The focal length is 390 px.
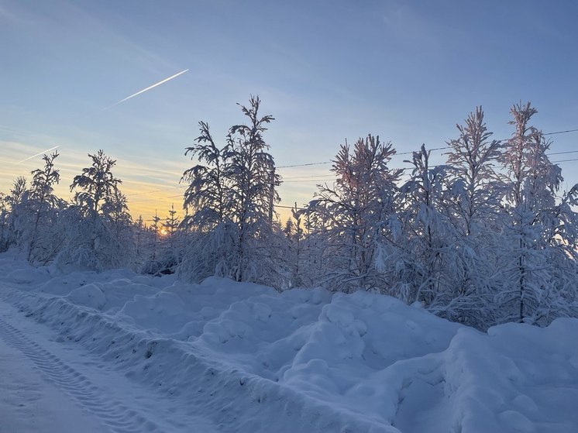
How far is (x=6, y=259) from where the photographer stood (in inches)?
1083

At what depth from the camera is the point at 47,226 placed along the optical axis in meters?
26.9

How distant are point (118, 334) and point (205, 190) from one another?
726 cm

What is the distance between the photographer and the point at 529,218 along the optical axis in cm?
931

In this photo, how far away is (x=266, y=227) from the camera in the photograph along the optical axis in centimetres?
1442

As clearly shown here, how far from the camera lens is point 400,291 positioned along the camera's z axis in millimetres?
9922

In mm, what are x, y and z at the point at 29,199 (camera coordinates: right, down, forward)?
(-17893, -1173, 27000)

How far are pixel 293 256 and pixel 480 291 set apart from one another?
7.33m

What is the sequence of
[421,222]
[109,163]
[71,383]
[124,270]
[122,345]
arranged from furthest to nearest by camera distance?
[109,163], [124,270], [421,222], [122,345], [71,383]

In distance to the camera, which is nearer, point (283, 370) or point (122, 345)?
point (283, 370)

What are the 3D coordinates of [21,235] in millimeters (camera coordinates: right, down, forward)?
(-20303, 1469, 29750)

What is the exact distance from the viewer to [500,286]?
10.0 m

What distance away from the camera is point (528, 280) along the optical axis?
9.05 meters

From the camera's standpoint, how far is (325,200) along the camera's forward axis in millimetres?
11531

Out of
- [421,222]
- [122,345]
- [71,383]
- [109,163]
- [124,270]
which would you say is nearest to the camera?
[71,383]

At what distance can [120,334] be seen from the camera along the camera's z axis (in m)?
7.80

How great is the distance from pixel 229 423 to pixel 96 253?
18722 mm

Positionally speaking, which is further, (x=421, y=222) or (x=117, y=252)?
(x=117, y=252)

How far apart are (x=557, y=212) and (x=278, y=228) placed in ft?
30.3

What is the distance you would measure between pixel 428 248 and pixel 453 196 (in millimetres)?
1483

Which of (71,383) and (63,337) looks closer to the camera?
(71,383)

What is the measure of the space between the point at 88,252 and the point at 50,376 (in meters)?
15.9

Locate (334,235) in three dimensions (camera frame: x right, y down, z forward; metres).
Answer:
(1.34, 0.55, 11.57)
